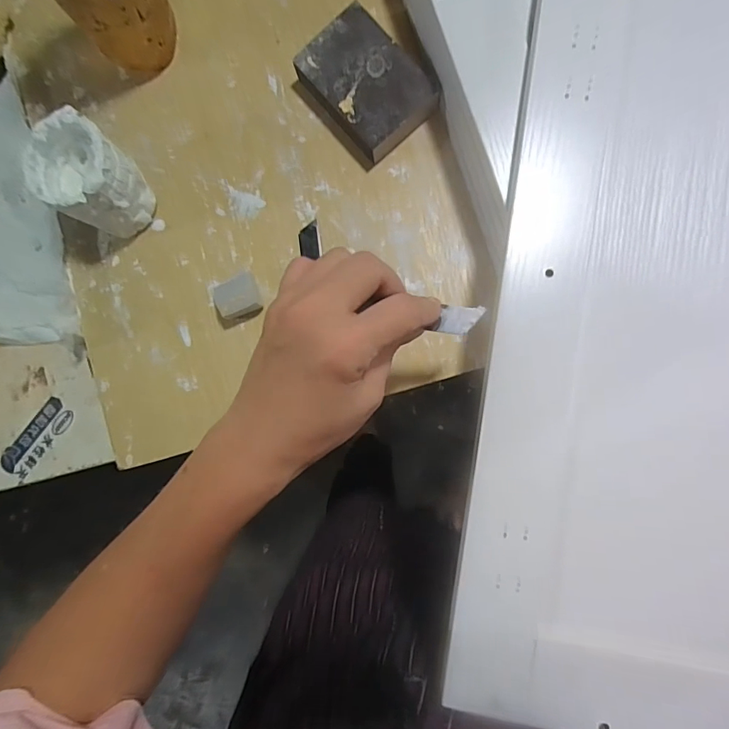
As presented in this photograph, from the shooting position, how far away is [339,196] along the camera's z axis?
0.362 m

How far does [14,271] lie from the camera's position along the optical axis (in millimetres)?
392

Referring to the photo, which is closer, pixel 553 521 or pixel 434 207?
pixel 553 521

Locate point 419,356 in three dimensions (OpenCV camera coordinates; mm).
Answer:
(44, -7, 352)

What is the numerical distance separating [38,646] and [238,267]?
0.279 metres

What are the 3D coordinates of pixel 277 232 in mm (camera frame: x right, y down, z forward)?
(-72, -110, 367)

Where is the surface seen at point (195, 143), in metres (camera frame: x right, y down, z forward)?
(-0.143, -0.186, 0.374)

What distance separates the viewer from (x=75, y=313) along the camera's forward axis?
377mm

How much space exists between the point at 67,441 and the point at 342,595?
31.4 cm

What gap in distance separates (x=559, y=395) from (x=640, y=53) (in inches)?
8.41

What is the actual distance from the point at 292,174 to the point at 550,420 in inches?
10.84

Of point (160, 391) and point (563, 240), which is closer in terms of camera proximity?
point (563, 240)

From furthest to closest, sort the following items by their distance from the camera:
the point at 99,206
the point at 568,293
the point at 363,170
1. the point at 363,170
2. the point at 99,206
3. the point at 568,293

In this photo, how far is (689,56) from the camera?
0.265m

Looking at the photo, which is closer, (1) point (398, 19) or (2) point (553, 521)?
(2) point (553, 521)

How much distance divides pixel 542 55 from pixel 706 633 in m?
0.368

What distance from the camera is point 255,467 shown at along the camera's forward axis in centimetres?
22.0

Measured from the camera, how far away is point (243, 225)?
37.0 cm

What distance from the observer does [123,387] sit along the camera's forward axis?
37.3 centimetres

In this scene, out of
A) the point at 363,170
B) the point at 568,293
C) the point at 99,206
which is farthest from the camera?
the point at 363,170

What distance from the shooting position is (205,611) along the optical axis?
1.283 m

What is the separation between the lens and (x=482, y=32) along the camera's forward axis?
298 mm

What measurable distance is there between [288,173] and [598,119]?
0.227 meters
